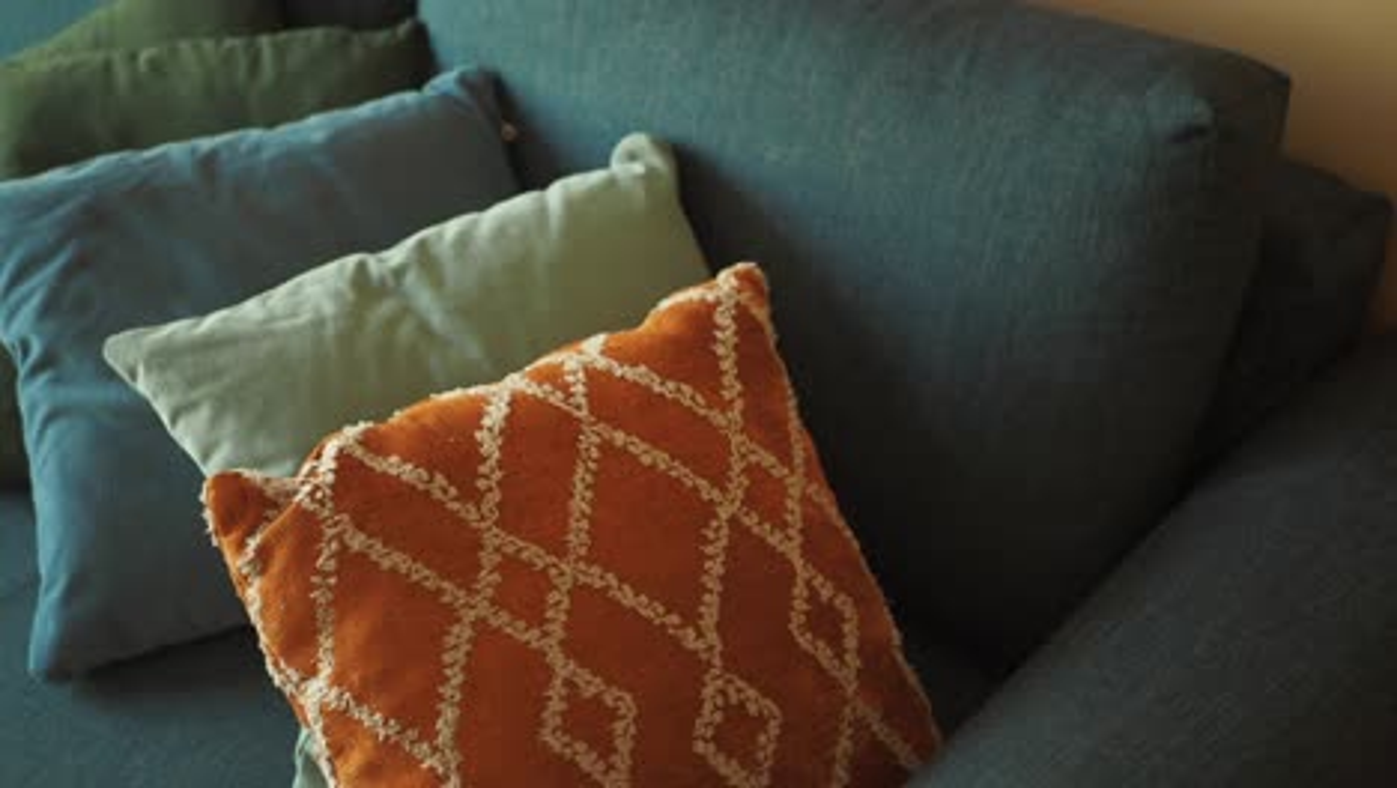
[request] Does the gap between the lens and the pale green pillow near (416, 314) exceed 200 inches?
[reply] Nope
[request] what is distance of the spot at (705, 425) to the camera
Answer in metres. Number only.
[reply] 1.411
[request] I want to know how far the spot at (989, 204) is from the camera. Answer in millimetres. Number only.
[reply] 1452
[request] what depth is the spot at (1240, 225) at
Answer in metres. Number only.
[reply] 1.405
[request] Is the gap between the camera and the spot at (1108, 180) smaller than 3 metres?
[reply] Yep
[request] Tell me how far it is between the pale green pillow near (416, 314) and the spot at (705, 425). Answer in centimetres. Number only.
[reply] 26.9
